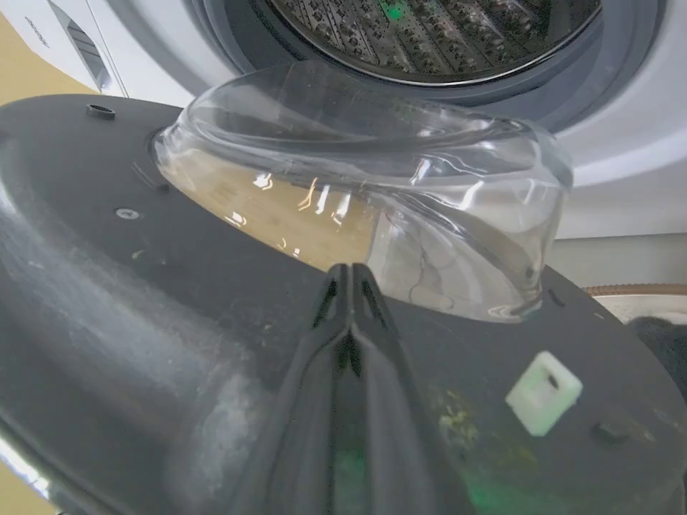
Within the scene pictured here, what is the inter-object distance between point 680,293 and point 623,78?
230mm

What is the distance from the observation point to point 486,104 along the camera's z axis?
37.7 centimetres

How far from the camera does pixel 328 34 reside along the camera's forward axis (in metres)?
0.45

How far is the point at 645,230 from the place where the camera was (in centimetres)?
46.4

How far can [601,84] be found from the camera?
0.817 feet

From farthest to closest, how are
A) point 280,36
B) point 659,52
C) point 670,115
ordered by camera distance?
point 280,36, point 670,115, point 659,52

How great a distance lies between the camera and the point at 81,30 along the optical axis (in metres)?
0.31

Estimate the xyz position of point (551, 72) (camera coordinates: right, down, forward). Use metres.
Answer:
(0.172, -0.153, 0.288)

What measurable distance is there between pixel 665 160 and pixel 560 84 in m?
0.12

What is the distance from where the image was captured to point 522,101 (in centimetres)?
33.1

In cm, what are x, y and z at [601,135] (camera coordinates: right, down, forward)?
(22.3, -10.6, 30.1)

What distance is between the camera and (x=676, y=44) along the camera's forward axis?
0.658 feet

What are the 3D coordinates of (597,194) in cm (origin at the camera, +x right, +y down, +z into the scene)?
(28.6, -7.1, 39.5)

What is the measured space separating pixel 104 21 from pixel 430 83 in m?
0.34

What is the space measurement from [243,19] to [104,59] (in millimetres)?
152

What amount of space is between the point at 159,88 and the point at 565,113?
1.298 feet

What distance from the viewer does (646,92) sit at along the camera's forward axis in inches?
9.59

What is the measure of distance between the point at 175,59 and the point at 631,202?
0.51 m

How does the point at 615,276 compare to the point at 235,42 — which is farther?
the point at 615,276

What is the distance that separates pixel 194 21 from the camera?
0.28 metres

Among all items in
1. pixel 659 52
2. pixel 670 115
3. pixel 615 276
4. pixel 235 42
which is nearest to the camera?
pixel 659 52

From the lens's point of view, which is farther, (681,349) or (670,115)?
(681,349)

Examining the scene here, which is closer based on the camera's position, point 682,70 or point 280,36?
point 682,70
